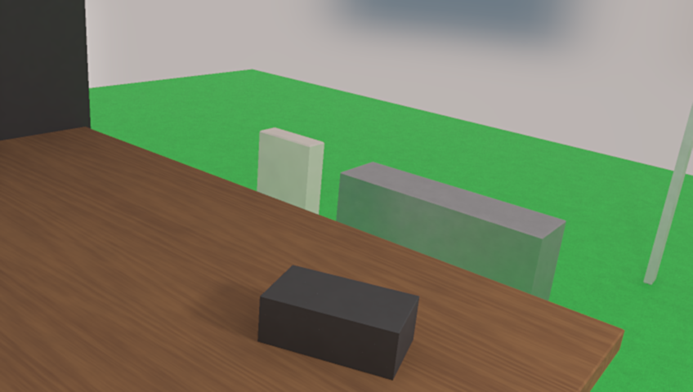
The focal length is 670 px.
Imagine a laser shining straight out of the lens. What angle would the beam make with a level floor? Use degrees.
20°.
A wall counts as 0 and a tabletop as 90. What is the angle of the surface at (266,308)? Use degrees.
0°.
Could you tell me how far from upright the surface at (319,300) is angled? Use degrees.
90°.
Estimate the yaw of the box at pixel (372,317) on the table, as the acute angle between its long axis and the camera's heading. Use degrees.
72°.
